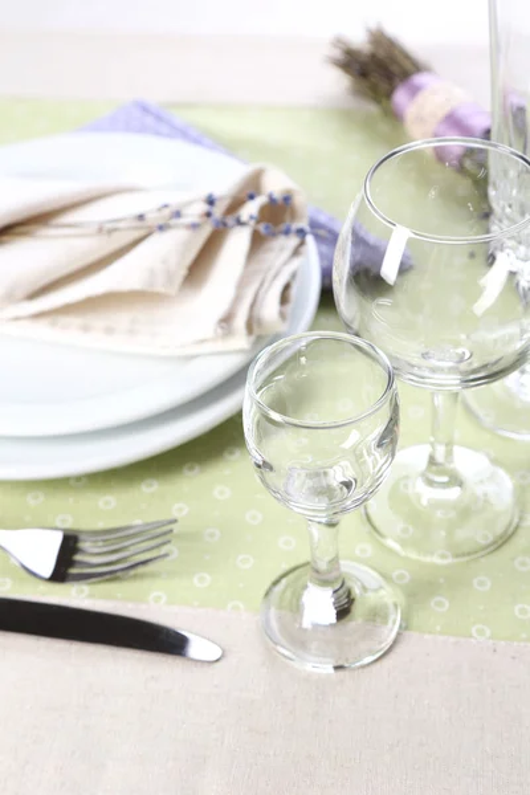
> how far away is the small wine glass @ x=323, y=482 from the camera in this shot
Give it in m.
0.684 meters, roughly.
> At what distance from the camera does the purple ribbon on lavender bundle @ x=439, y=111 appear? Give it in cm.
93.6 centimeters.
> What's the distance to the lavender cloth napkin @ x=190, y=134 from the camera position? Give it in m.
Around 0.967 meters.
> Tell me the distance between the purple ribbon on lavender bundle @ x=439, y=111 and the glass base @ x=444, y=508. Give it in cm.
Roughly 25.9 centimeters in a straight line.
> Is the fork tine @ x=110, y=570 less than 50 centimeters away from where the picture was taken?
Nope
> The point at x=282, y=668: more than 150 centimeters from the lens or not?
Nope
